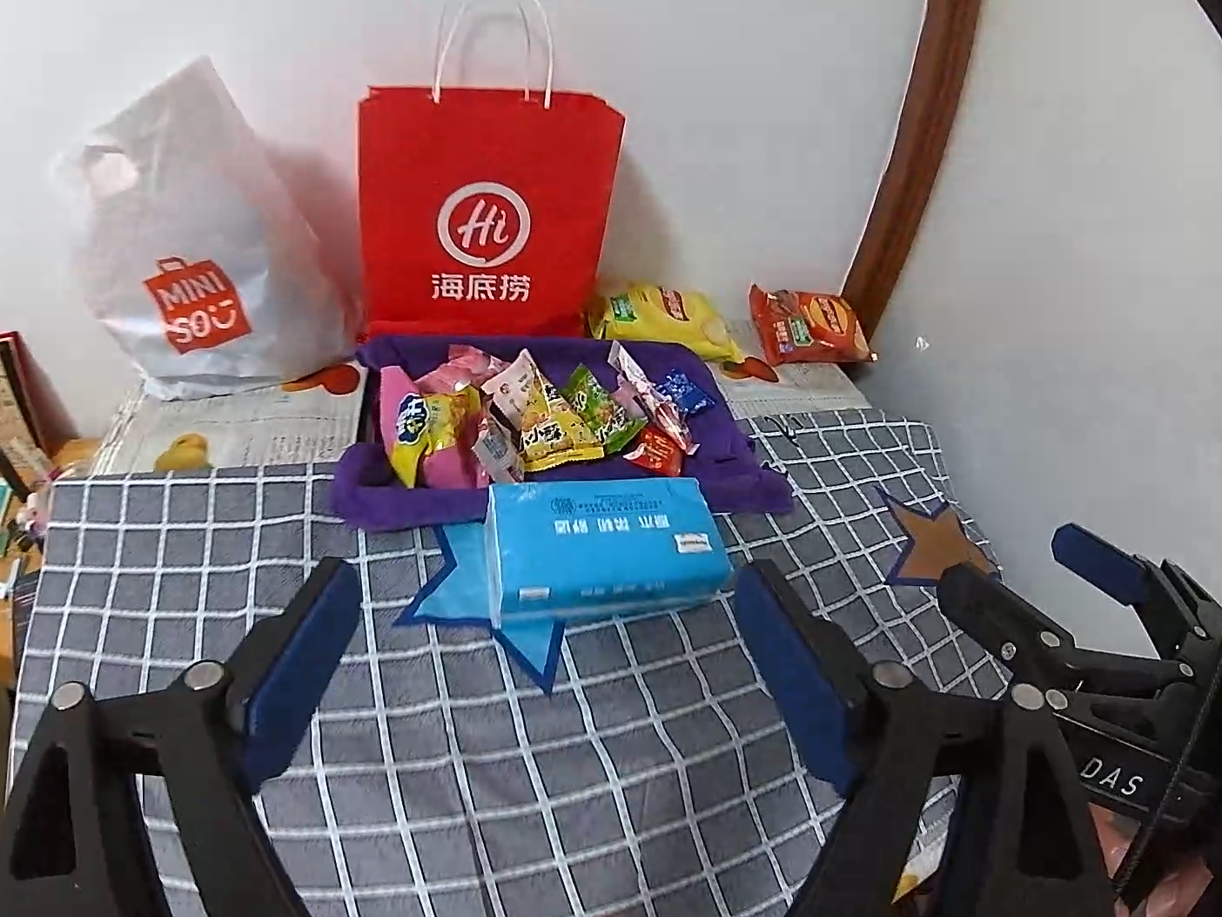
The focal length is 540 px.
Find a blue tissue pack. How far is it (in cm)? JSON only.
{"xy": [568, 548], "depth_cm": 32.8}
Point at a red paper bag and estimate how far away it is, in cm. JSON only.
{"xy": [481, 191], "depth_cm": 43.8}
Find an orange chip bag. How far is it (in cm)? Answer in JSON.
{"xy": [801, 324], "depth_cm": 64.8}
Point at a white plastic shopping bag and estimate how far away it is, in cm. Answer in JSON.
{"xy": [197, 257], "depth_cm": 36.3}
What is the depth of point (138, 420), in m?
0.43
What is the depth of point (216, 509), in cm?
36.3
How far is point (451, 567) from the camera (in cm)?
37.0
